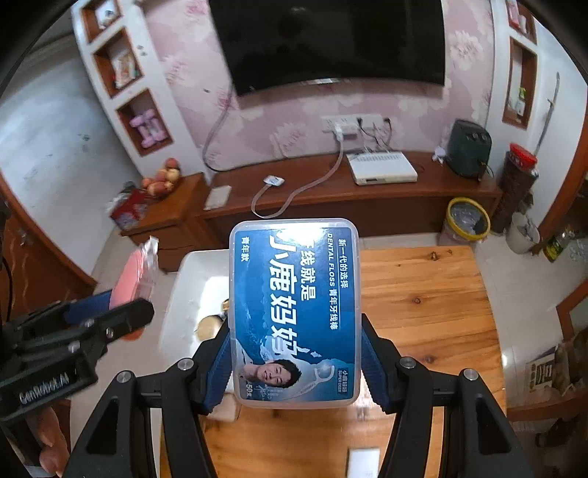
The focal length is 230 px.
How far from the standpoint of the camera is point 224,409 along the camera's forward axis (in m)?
0.284

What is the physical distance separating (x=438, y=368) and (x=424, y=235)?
1071 mm

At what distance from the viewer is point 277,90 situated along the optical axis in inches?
34.23

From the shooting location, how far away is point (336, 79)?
77.6cm

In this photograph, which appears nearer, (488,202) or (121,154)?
(488,202)

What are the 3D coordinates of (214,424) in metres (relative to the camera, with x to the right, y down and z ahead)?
(-0.139, 0.276, 0.286)

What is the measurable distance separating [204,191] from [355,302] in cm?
123.4

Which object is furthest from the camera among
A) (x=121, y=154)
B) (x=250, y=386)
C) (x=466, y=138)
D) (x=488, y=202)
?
(x=121, y=154)

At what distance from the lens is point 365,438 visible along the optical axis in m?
0.247

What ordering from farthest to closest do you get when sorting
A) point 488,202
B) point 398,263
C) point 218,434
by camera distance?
point 488,202, point 398,263, point 218,434

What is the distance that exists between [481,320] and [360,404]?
26.9 cm

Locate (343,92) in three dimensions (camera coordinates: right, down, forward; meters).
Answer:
(0.223, -0.810, 0.867)

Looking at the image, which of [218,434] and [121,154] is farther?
[121,154]

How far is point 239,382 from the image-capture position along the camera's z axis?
7.9cm

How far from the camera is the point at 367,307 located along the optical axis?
0.370 m

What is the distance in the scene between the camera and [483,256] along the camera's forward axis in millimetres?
1004

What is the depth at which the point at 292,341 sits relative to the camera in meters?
0.078

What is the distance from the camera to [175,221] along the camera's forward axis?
0.929 m

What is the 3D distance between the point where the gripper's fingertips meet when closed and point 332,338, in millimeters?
52

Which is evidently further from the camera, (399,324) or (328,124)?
(328,124)

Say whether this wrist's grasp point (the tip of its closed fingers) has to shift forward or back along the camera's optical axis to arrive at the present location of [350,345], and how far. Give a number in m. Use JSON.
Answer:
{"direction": "back", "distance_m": 0.049}

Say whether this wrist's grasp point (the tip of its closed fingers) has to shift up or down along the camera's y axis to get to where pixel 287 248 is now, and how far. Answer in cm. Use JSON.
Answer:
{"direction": "up", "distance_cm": 4.0}

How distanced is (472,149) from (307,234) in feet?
3.981

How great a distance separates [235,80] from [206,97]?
0.662 feet

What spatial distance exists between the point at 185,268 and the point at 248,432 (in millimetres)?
308

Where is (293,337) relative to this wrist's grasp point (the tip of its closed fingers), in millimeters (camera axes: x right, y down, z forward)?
(-3, -9, -51)

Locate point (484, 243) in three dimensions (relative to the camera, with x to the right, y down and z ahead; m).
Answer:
(1.158, -0.100, 1.049)
